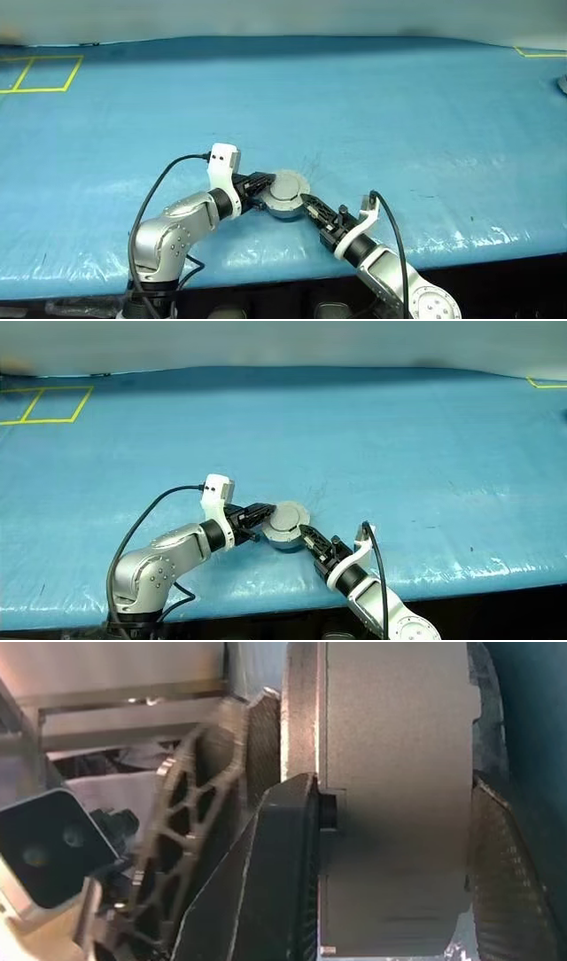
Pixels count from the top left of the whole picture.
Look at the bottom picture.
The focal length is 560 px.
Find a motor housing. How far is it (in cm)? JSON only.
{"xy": [391, 759], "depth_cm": 8.8}
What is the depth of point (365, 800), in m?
0.088
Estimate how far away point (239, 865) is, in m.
0.072
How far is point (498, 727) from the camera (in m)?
0.103
